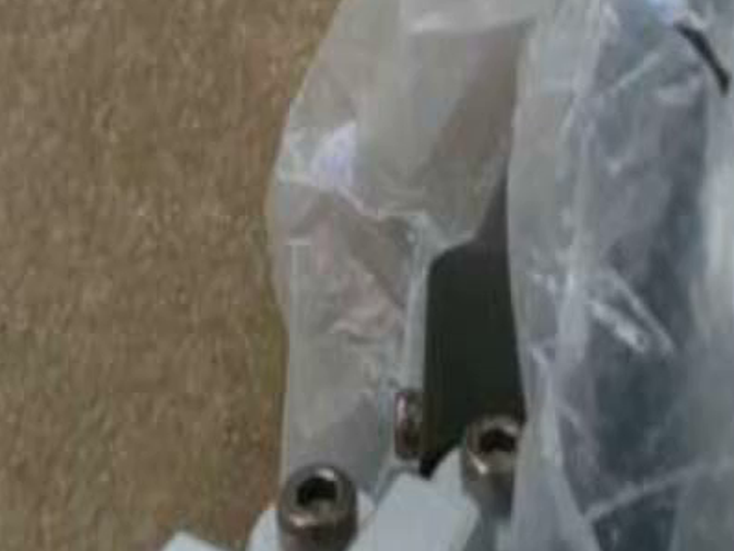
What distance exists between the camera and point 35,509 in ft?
0.99

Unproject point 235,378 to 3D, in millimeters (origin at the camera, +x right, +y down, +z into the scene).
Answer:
(-45, 27, 328)

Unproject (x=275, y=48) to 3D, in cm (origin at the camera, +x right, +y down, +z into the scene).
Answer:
(-3.5, -6.8, 36.5)

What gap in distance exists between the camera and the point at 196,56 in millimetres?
355

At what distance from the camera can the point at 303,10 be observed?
1.224ft

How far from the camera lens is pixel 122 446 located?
0.31m

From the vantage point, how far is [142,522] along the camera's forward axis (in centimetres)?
30.8

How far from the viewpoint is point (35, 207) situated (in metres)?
0.33

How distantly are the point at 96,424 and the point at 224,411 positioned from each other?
4.1cm

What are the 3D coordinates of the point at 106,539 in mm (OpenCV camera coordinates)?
(-82, 63, 304)

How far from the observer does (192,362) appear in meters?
0.33

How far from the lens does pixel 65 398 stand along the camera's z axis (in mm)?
312

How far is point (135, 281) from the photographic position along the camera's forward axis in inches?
12.90
